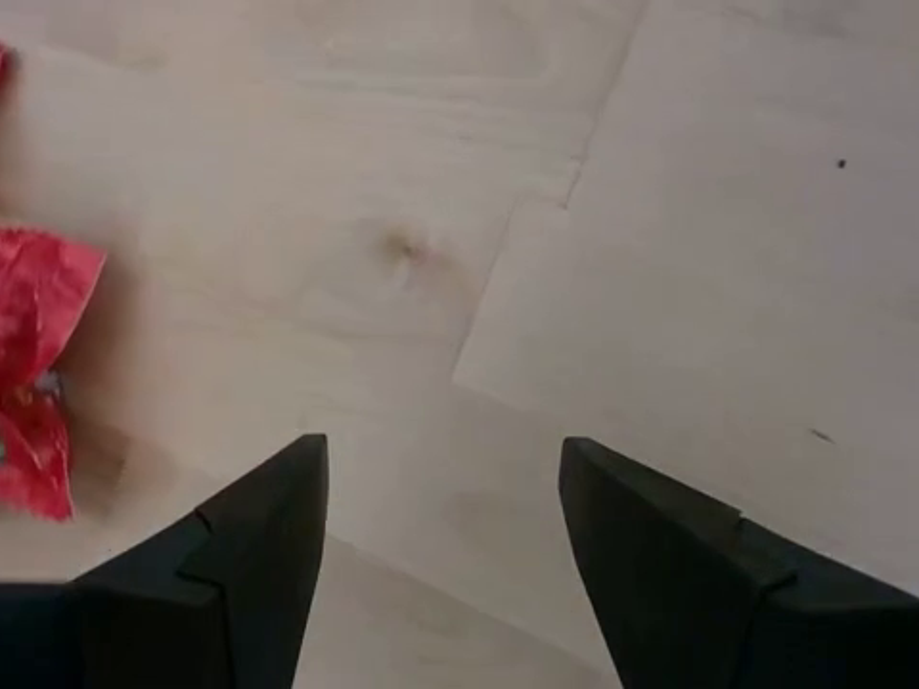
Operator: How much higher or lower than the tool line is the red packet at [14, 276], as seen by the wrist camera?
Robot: 0.7 inches up
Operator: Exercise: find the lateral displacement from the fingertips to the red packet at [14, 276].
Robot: 4.3 inches left
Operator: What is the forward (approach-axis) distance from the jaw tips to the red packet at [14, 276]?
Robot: Around 2.3 inches
